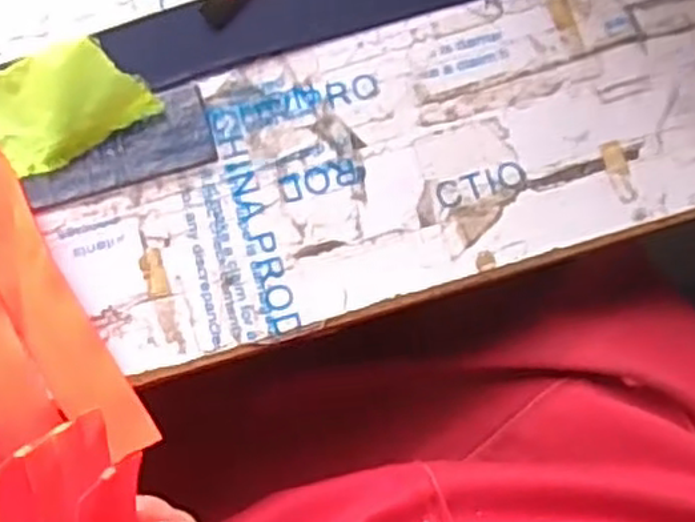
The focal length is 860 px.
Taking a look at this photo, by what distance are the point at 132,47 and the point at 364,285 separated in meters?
0.159

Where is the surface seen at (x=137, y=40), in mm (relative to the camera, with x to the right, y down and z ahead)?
(-102, -106, 403)

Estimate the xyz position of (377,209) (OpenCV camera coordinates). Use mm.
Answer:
(12, -24, 404)

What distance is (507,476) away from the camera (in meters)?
0.408

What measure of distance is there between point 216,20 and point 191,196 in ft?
0.288

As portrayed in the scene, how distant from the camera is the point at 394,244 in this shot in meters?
0.402

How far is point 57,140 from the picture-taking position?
15.14 inches

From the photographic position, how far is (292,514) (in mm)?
411

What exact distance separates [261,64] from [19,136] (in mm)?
120

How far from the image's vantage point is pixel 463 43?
0.423 m

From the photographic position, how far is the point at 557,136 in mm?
419

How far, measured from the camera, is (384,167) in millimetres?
409

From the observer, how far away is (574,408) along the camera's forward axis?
42.1 centimetres

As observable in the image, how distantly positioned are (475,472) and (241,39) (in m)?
0.233

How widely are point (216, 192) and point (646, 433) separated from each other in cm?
22.5

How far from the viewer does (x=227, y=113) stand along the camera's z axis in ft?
1.328

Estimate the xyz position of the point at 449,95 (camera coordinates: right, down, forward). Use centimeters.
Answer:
(4.6, -7.9, 41.8)
